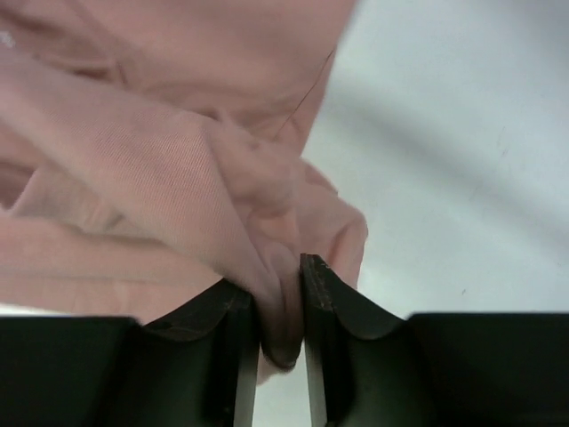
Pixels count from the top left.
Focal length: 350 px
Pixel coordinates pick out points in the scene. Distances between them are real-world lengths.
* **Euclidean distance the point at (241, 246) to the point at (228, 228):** 1.0 cm
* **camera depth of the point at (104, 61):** 20.8 cm
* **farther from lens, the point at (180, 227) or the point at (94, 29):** the point at (94, 29)
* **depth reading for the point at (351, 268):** 24.8 cm
